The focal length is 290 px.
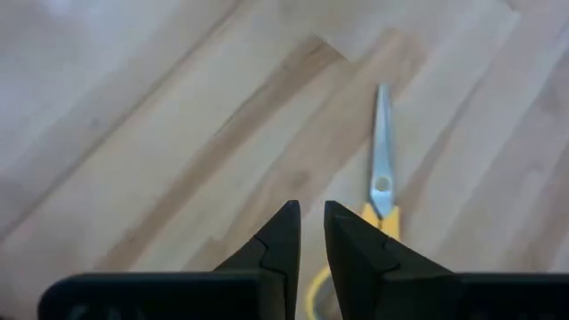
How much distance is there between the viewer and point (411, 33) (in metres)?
0.25

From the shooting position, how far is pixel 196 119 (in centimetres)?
20.6

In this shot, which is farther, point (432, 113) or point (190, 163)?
point (432, 113)

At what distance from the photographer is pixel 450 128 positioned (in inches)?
9.56

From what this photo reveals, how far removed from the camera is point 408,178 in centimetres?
23.0

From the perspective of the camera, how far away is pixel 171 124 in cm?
20.3

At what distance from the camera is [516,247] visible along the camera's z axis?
239mm

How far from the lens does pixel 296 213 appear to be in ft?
0.30

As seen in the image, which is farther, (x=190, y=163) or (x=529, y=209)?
(x=529, y=209)

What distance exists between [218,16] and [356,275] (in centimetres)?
21.5

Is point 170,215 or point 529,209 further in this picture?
point 529,209

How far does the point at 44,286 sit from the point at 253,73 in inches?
7.68

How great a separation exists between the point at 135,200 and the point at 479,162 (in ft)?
0.89

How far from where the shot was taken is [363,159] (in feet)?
0.74

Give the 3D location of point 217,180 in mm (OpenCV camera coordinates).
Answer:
(-49, 12, 204)

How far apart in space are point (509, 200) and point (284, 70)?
22.0cm

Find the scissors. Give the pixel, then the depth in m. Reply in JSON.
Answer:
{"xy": [381, 181], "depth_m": 0.219}

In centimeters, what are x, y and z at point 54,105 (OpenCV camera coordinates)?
(-15.5, -3.8, 19.0)
